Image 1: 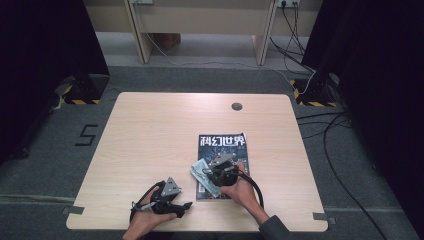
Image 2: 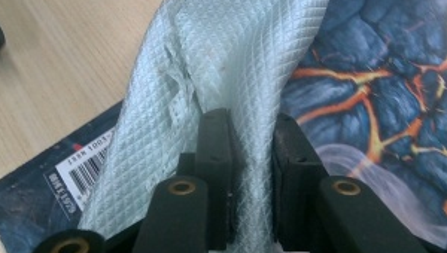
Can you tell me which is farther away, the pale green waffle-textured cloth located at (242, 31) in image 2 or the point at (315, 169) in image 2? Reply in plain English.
Given the pale green waffle-textured cloth located at (242, 31) in image 2 and the point at (315, 169) in image 2, the farther one from the lens is the pale green waffle-textured cloth located at (242, 31) in image 2.

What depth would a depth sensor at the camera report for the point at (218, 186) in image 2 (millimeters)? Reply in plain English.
The distance between the lens and the point at (218, 186) in image 2 is 72 millimetres.

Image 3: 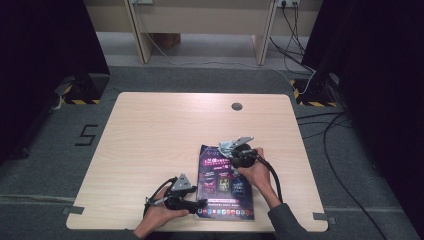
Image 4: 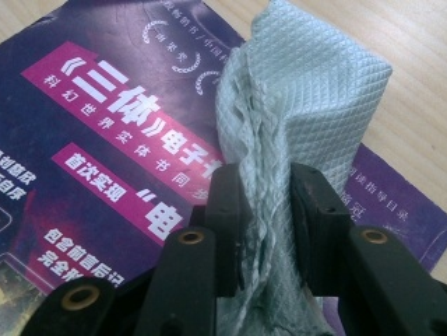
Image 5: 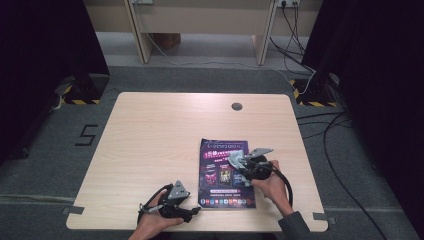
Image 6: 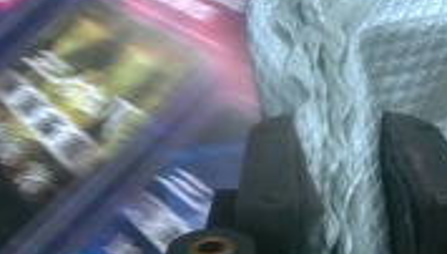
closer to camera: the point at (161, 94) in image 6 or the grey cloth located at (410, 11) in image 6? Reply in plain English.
Between the point at (161, 94) in image 6 and the grey cloth located at (410, 11) in image 6, the one closer to the camera is the grey cloth located at (410, 11) in image 6.

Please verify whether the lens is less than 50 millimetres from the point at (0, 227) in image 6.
Nope

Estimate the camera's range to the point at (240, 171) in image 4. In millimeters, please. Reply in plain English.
The depth of the point at (240, 171) in image 4 is 89 millimetres.

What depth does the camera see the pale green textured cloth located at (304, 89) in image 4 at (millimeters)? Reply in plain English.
The pale green textured cloth located at (304, 89) in image 4 appears at a camera distance of 96 millimetres.

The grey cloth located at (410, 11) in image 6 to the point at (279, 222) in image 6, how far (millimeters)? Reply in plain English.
The 3D distance between the grey cloth located at (410, 11) in image 6 and the point at (279, 222) in image 6 comes to 45 millimetres.

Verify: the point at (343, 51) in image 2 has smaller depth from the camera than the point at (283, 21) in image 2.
Nope

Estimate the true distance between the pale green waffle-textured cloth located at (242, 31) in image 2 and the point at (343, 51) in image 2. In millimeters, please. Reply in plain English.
The 3D distance between the pale green waffle-textured cloth located at (242, 31) in image 2 and the point at (343, 51) in image 2 comes to 51 millimetres.

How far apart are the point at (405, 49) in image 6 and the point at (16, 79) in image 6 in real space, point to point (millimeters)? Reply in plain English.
The vector from the point at (405, 49) in image 6 to the point at (16, 79) in image 6 has a length of 91 millimetres.

